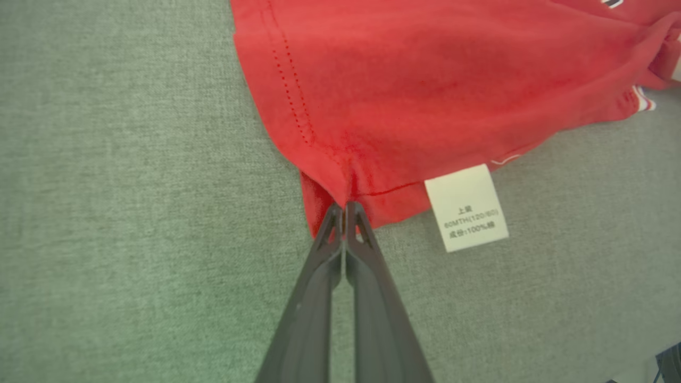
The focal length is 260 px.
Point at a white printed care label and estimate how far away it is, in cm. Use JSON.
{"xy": [462, 193], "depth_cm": 11.0}
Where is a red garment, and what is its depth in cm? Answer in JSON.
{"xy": [410, 89], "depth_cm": 11.8}
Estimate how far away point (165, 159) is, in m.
0.104
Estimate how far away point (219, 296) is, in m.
0.101
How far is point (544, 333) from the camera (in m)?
0.128
